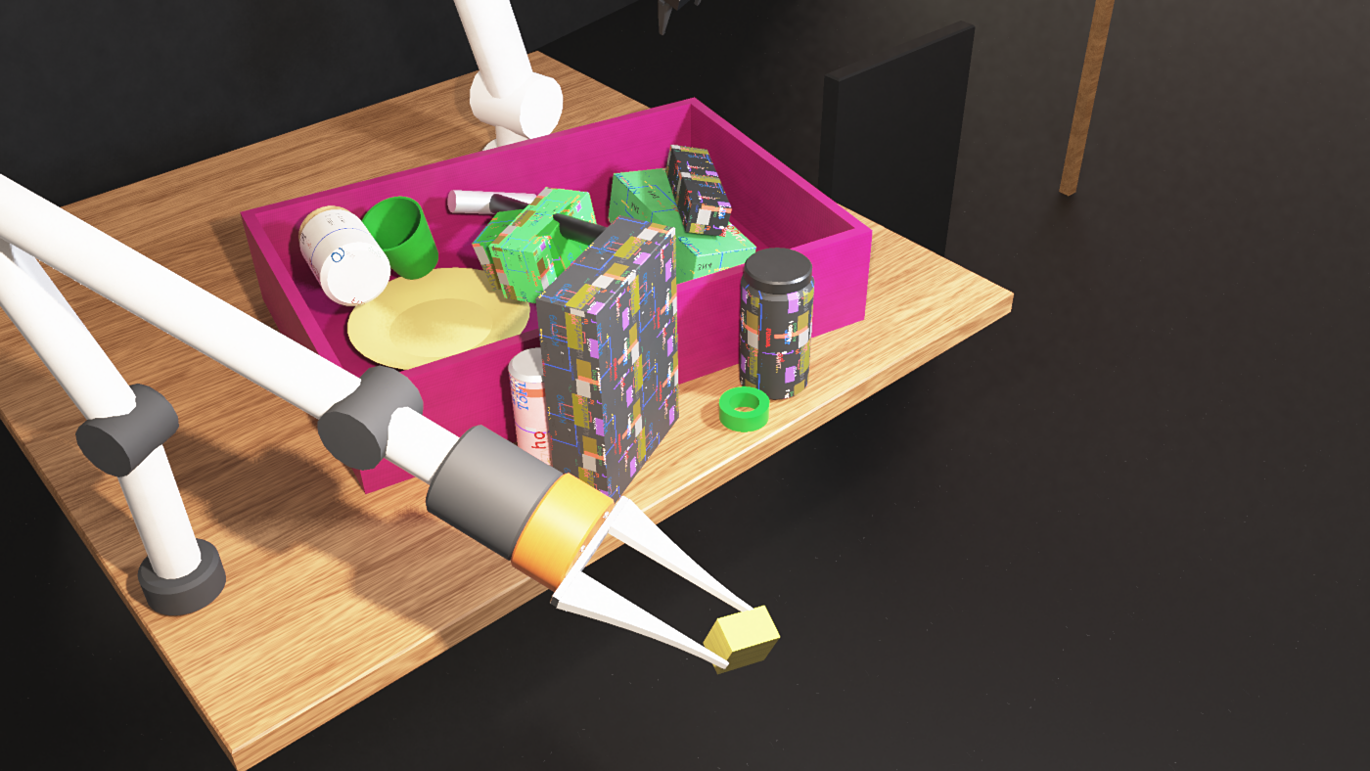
### Which one is more distant from the lens: point 451,44 or the box @ 529,251? Use a full sentence.
Out of point 451,44 and the box @ 529,251, the one further from the camera is point 451,44.

### Would you say the jar @ 776,322 lies more than 6 ft from where the camera is?
no

### Guess how far point 445,340 is from the lens. (in feet) Use a full sentence.
The distance between the camera and point 445,340 comes out to 4.6 ft.

